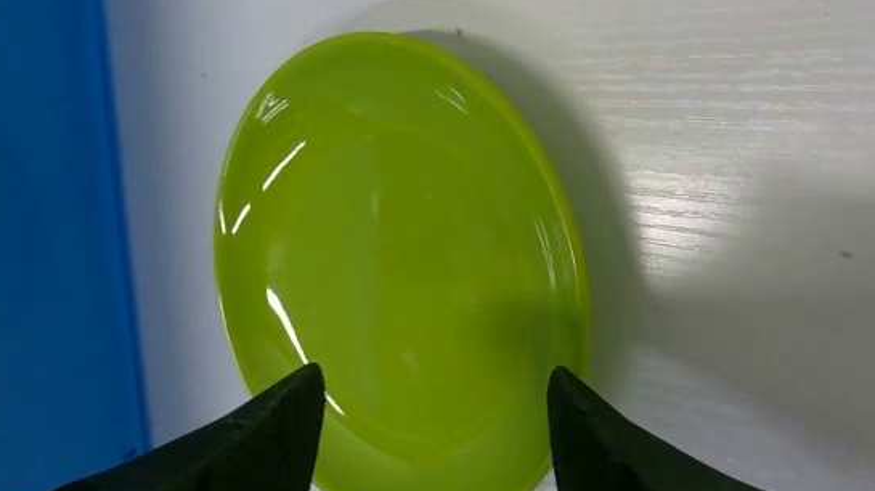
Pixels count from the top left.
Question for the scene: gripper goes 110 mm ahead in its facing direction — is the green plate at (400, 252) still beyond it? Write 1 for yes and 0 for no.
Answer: 0
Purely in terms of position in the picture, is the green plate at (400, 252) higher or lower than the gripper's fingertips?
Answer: higher
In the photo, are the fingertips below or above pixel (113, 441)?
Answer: above
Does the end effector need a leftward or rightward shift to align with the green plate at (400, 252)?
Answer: left
